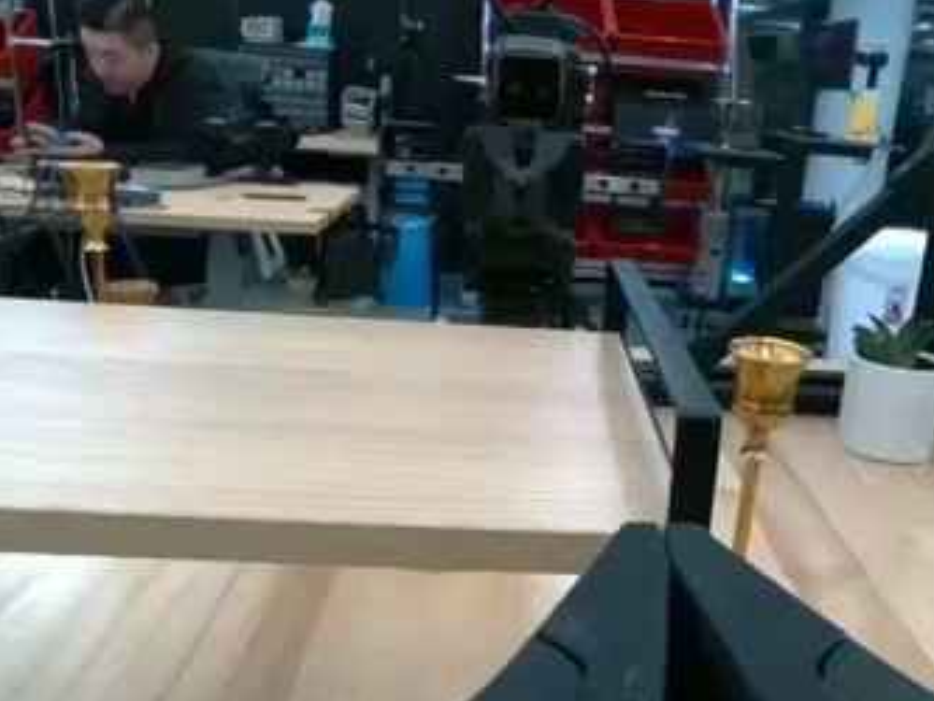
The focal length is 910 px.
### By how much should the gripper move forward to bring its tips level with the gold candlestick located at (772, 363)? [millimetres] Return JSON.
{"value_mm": 232}

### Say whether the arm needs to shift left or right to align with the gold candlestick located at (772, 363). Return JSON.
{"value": "right"}

